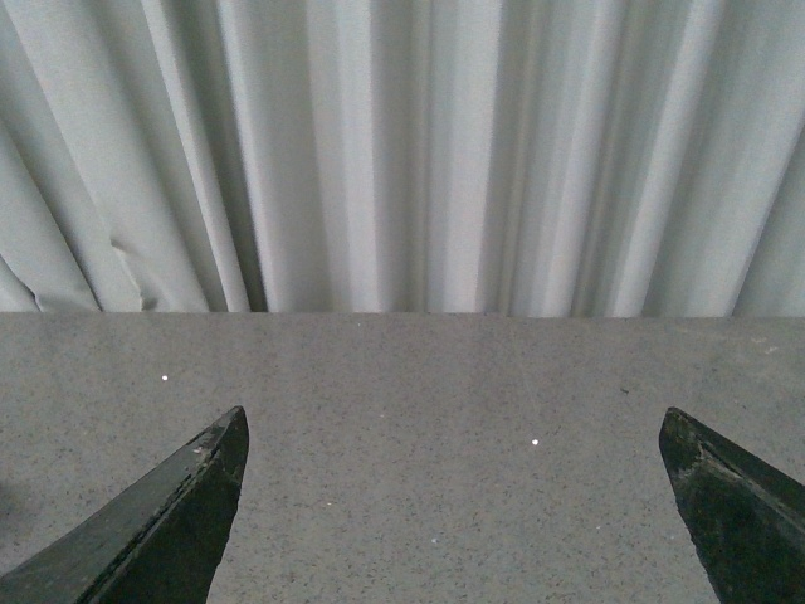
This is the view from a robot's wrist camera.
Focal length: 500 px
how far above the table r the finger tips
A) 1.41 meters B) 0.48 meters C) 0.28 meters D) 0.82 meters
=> C
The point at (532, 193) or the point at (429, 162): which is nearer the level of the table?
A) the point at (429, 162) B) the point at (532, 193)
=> B
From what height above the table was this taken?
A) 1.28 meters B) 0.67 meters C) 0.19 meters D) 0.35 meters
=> D
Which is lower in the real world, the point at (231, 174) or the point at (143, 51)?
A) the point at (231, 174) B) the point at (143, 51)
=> A
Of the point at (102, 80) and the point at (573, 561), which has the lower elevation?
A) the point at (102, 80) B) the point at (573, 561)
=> B
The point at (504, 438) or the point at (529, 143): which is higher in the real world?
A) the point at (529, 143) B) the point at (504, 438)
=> A
